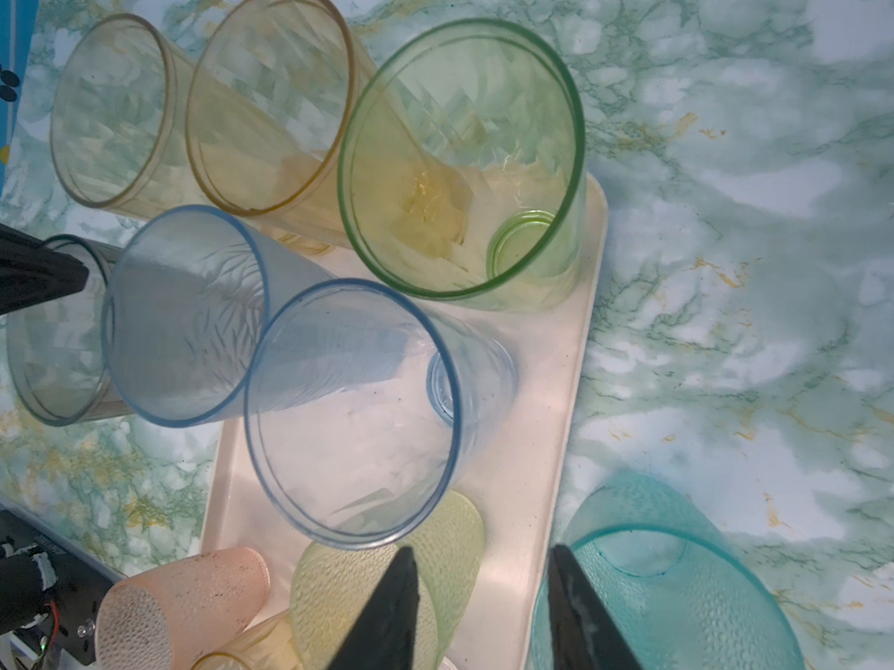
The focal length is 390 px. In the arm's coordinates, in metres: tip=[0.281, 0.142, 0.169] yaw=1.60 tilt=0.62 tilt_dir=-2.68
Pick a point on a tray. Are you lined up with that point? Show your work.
Tray: pixel (509, 482)
Where the gripper would land if lowered vertically: (546, 457)
Offset right in the picture ≈ -0.022 m
Offset up in the picture ≈ -0.016 m
Picture right, in the arm's axes = (cos(yaw), sin(yaw)) = (cos(1.60), sin(1.60)) = (-0.029, 1.000)
Picture up, in the arm's axes = (-sin(yaw), cos(yaw)) = (-1.000, -0.029)
Move = offset right * picture right + offset up * picture up = -0.022 * (-0.029, 1.000) + (-0.016) * (-1.000, -0.029) = (0.017, -0.022) m
New position = tip + move = (0.281, 0.142) + (0.017, -0.022) = (0.298, 0.120) m
Distance to move = sqrt(0.017^2 + (-0.022)^2) = 0.028 m
Lined up (within 0.02 m)? 0.028 >= 0.02, so no
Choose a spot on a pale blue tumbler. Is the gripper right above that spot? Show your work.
Pale blue tumbler: pixel (204, 280)
Where the gripper would land if lowered vertically: (546, 457)
Offset right in the picture ≈ -0.140 m
Offset up in the picture ≈ 0.084 m
Picture right, in the arm's axes = (cos(yaw), sin(yaw)) = (cos(1.60), sin(1.60)) = (-0.029, 1.000)
Picture up, in the arm's axes = (-sin(yaw), cos(yaw)) = (-1.000, -0.029)
Move = offset right * picture right + offset up * picture up = -0.140 * (-0.029, 1.000) + 0.084 * (-1.000, -0.029) = (-0.080, -0.142) m
New position = tip + move = (0.281, 0.142) + (-0.080, -0.142) = (0.201, 0.000) m
Distance to move = sqrt((-0.080)^2 + (-0.142)^2) = 0.163 m
Lined up (within 0.02 m)? 0.163 >= 0.02, so no
